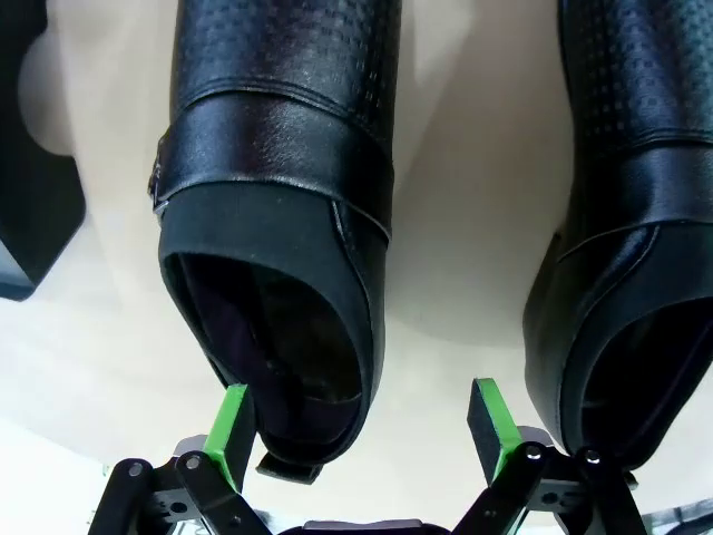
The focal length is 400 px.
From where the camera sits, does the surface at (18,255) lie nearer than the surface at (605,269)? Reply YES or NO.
NO.
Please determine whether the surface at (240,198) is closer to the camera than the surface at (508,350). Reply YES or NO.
YES.
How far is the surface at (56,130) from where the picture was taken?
0.180 m.
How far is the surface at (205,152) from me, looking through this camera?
0.103 m.
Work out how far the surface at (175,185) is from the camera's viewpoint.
0.107 m.
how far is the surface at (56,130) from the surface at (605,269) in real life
0.272 m.
